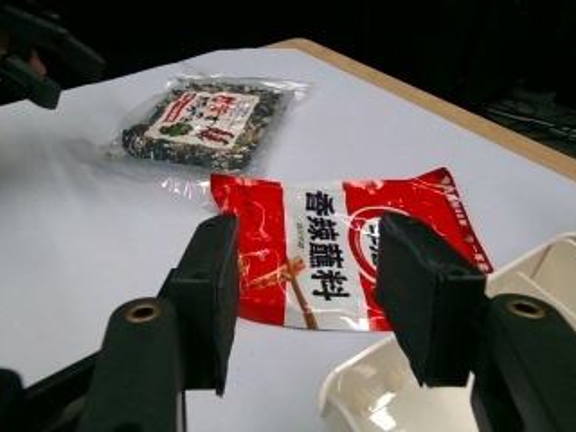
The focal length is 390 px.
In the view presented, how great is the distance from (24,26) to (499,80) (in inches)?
76.36

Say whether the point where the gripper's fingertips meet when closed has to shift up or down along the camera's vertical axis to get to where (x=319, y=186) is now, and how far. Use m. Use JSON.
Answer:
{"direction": "up", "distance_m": 0.034}

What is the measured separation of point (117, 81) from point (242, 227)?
1.249 feet

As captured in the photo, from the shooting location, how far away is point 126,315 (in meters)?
0.065

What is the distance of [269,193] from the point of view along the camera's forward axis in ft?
1.108

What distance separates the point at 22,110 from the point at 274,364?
471 mm

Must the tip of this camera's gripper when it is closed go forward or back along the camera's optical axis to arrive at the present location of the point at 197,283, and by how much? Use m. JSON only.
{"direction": "back", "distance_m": 0.043}

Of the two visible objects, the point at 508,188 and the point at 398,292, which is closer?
the point at 398,292

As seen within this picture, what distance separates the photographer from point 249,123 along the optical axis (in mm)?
441

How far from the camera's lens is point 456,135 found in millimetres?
447

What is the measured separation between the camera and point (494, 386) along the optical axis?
0.068 meters

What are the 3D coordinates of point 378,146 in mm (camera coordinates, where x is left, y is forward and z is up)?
(-99, 430, 76)

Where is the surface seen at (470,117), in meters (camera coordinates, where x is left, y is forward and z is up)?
(-0.238, 0.517, 0.128)

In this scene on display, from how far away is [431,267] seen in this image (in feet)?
0.247

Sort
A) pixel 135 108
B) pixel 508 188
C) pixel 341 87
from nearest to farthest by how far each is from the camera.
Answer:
pixel 508 188 < pixel 135 108 < pixel 341 87

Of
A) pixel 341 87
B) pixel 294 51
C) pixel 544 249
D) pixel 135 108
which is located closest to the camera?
pixel 544 249

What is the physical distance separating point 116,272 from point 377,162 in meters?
0.269

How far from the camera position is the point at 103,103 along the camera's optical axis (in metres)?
0.503

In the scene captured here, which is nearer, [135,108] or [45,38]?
[45,38]

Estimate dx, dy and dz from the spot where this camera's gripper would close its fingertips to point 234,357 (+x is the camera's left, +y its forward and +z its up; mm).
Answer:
(39, 138, -85)

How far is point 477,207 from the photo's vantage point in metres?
0.358

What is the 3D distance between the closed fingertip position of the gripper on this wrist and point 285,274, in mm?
172

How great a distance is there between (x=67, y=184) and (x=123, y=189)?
0.198ft

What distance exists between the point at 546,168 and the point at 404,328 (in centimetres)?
40.5

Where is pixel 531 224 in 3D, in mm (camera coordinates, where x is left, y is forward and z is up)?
(-211, 344, -7)

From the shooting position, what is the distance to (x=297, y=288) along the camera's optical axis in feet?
0.910

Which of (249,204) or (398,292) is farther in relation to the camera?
(249,204)
